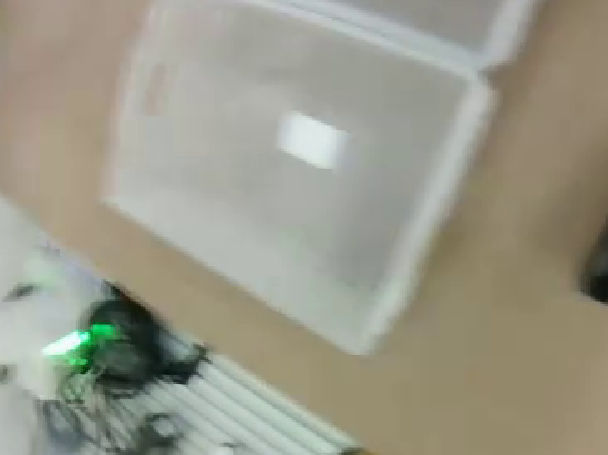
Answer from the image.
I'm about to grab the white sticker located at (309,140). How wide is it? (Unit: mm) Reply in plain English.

About 36 millimetres, judging by the image.

